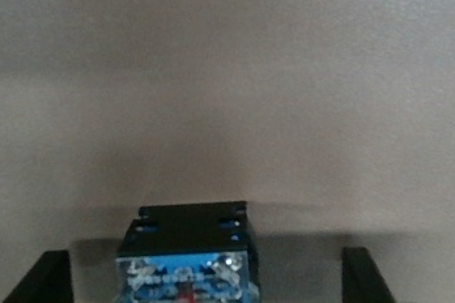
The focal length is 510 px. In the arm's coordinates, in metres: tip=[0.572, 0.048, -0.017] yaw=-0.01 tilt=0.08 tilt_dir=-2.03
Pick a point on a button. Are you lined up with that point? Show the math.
Button: pixel (190, 286)
Spot straight below the gripper: (206, 261)
Error right in the image ~ 0.000 m
Error up in the image ~ 0.016 m (measured parallel to the ground, though from here the point appears below the landing spot)
Image right, in the arm's axes = (cos(yaw), sin(yaw)) = (cos(-0.01), sin(-0.01)) = (1.000, -0.010)
Image up, in the arm's axes = (-sin(yaw), cos(yaw)) = (0.010, 1.000)
Move = error right * image right + error up * image up = 0.000 * (1.000, -0.010) + 0.016 * (0.010, 1.000) = (0.000, 0.016) m
Target = tip + move = (0.572, 0.048) + (0.000, 0.016) = (0.572, 0.064) m
Length of the move = sqrt(0.000**2 + 0.016**2) = 0.016 m
Lined up (within 0.02 m)? 0.016 < 0.02, so yes
